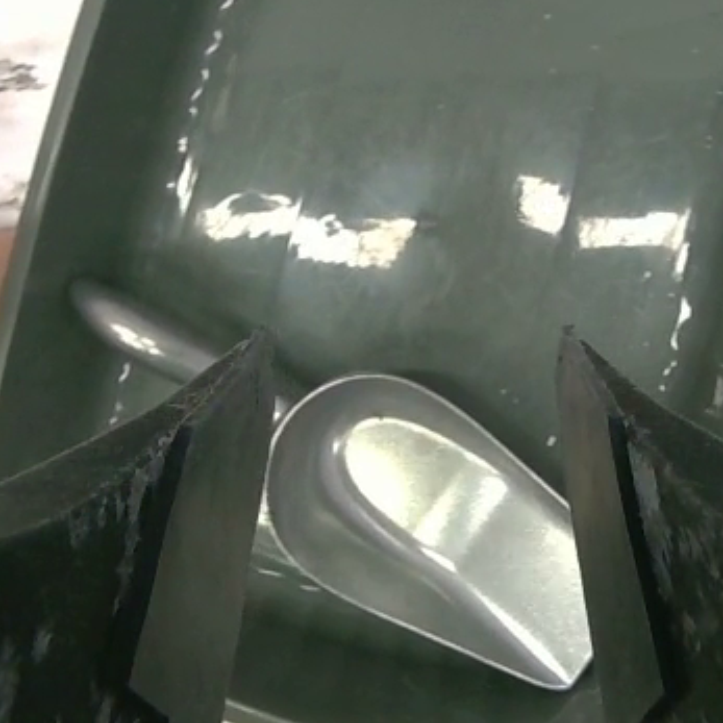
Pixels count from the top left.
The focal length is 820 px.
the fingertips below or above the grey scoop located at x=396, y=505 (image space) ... above
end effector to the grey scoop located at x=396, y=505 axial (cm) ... 5.4
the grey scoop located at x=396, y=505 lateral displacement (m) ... left 0.014
